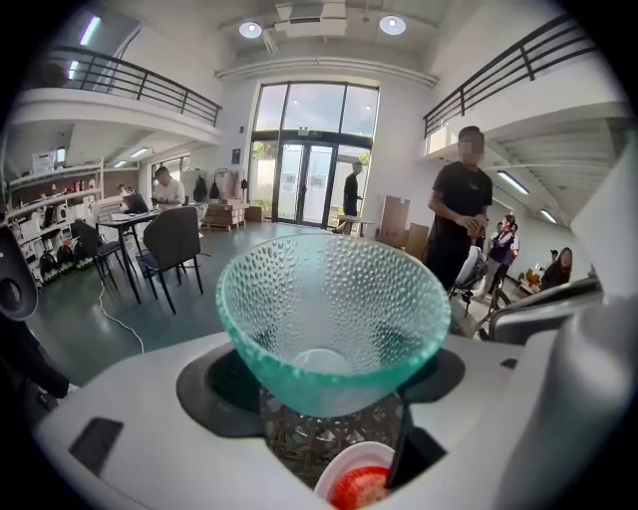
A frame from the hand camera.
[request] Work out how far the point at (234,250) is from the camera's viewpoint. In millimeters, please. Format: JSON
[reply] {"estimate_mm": 2146}
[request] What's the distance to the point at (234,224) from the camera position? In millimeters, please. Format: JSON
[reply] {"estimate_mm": 3232}
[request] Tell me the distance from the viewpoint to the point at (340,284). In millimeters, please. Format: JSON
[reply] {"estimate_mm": 111}
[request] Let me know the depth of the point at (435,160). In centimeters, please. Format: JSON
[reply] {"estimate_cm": 308.5}
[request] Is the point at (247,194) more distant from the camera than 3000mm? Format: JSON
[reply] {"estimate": true}
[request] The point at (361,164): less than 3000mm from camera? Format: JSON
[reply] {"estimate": false}
